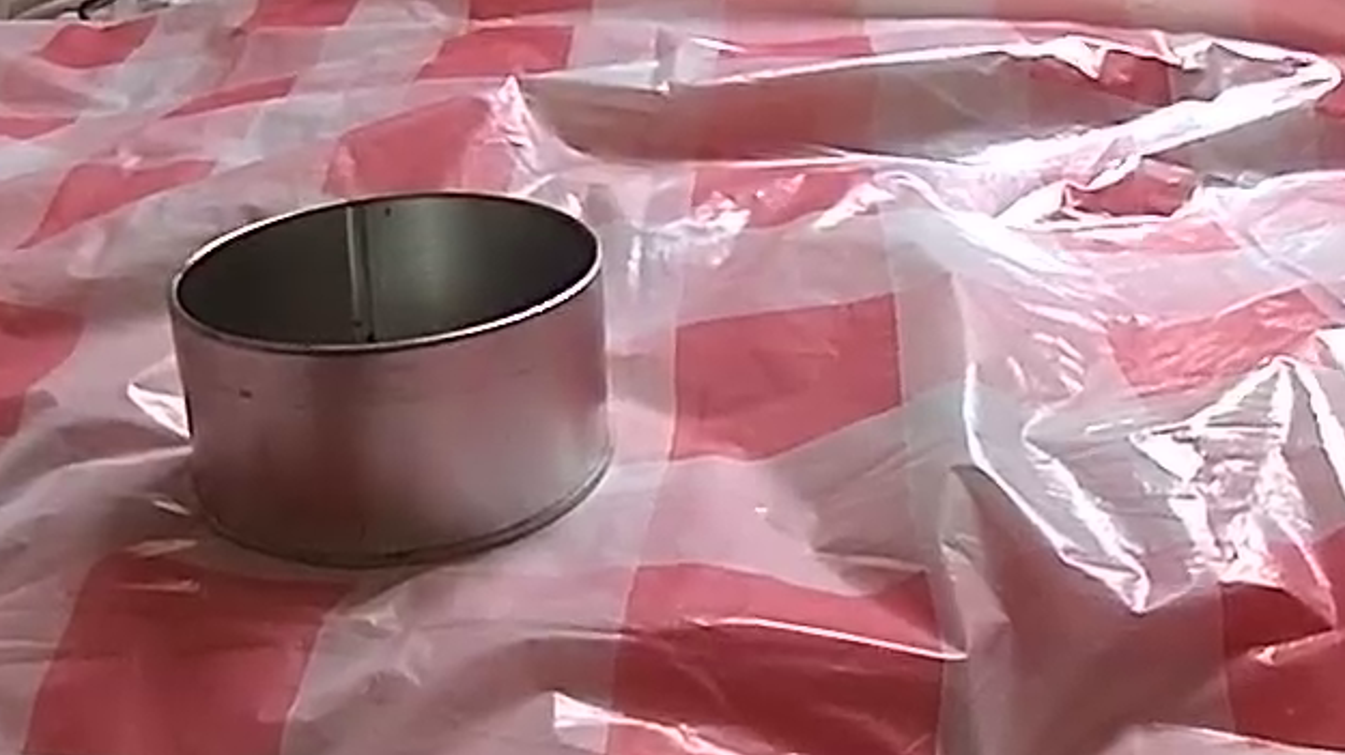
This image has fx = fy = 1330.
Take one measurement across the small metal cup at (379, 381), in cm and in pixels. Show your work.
Real size: about 9.1 cm
Edge pixels: (188, 406), (606, 353)
Size in the image = sqrt((606 - 188)^2 + (406 - 353)^2) = 421 px
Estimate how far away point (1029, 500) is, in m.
0.256
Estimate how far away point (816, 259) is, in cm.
35.5
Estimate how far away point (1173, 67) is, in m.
0.458
